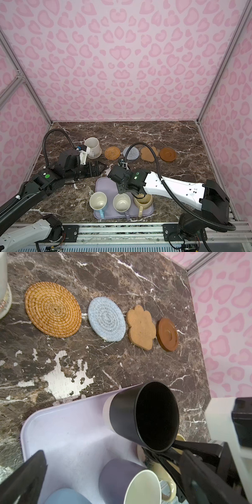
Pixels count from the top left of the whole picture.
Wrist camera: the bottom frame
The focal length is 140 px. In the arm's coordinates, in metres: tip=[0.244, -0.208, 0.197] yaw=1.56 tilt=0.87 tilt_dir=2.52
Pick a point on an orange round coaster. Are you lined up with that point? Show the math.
Orange round coaster: at (53, 309)
Spot straight below the gripper: (49, 429)
Error right in the picture ≈ -0.010 m, after correcting for the viewing angle (in raw pixels, the point is right of the landing spot)
Error up in the picture ≈ 0.210 m
Picture right, in the arm's axes = (cos(yaw), sin(yaw)) = (cos(1.56), sin(1.56)) = (0.011, 1.000)
Picture up, in the arm's axes = (-sin(yaw), cos(yaw)) = (-1.000, 0.011)
Move = error right × picture right + error up × picture up = -0.010 × (0.011, 1.000) + 0.210 × (-1.000, 0.011) = (-0.210, -0.008) m
Target = tip + move = (0.244, -0.208) + (-0.210, -0.008) = (0.034, -0.216) m
Length of the move = √((-0.210)² + (-0.008)²) = 0.210 m
Lined up (within 0.02 m)? 0.210 ≥ 0.02, so no
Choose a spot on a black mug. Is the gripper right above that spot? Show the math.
Black mug: at (124, 413)
Spot straight below the gripper: (49, 429)
Error right in the picture ≈ 0.070 m
Error up in the picture ≈ 0.026 m
Picture right, in the arm's axes = (cos(yaw), sin(yaw)) = (cos(1.56), sin(1.56)) = (0.011, 1.000)
Picture up, in the arm's axes = (-sin(yaw), cos(yaw)) = (-1.000, 0.011)
Move = error right × picture right + error up × picture up = 0.070 × (0.011, 1.000) + 0.026 × (-1.000, 0.011) = (-0.025, 0.070) m
Target = tip + move = (0.244, -0.208) + (-0.025, 0.070) = (0.219, -0.138) m
Length of the move = √((-0.025)² + 0.070²) = 0.074 m
Lined up (within 0.02 m)? 0.074 ≥ 0.02, so no
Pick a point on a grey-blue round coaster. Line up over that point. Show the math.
Grey-blue round coaster: at (106, 319)
Spot straight below the gripper: (49, 429)
Error right in the picture ≈ 0.110 m
Error up in the picture ≈ 0.230 m
Picture right, in the arm's axes = (cos(yaw), sin(yaw)) = (cos(1.56), sin(1.56)) = (0.011, 1.000)
Picture up, in the arm's axes = (-sin(yaw), cos(yaw)) = (-1.000, 0.011)
Move = error right × picture right + error up × picture up = 0.110 × (0.011, 1.000) + 0.230 × (-1.000, 0.011) = (-0.229, 0.113) m
Target = tip + move = (0.244, -0.208) + (-0.229, 0.113) = (0.015, -0.095) m
Length of the move = √((-0.229)² + 0.113²) = 0.255 m
Lined up before the move (within 0.02 m)? 0.255 ≥ 0.02, so no
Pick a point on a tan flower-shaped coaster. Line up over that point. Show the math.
Tan flower-shaped coaster: at (141, 327)
Spot straight below the gripper: (49, 429)
Error right in the picture ≈ 0.227 m
Error up in the picture ≈ 0.248 m
Picture right, in the arm's axes = (cos(yaw), sin(yaw)) = (cos(1.56), sin(1.56)) = (0.011, 1.000)
Picture up, in the arm's axes = (-sin(yaw), cos(yaw)) = (-1.000, 0.011)
Move = error right × picture right + error up × picture up = 0.227 × (0.011, 1.000) + 0.248 × (-1.000, 0.011) = (-0.246, 0.230) m
Target = tip + move = (0.244, -0.208) + (-0.246, 0.230) = (-0.002, 0.022) m
Length of the move = √((-0.246)² + 0.230²) = 0.337 m
Lined up before the move (within 0.02 m)? 0.337 ≥ 0.02, so no
